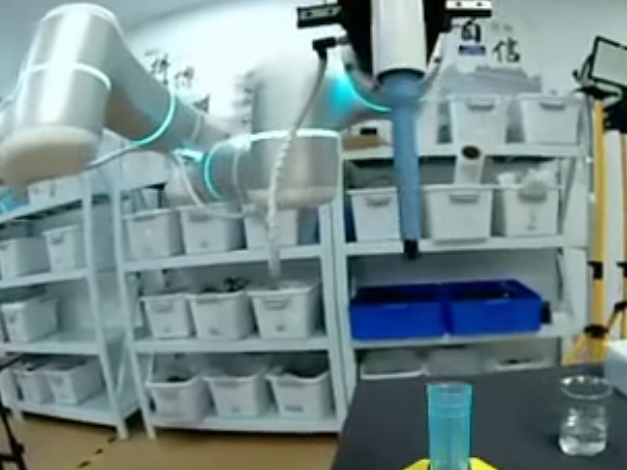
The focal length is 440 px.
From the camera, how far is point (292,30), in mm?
2530 mm

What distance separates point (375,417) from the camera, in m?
0.599 m

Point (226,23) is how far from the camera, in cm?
263.6 cm

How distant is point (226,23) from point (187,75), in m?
0.409 m

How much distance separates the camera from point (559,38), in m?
2.154 m

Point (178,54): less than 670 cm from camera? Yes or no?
Yes

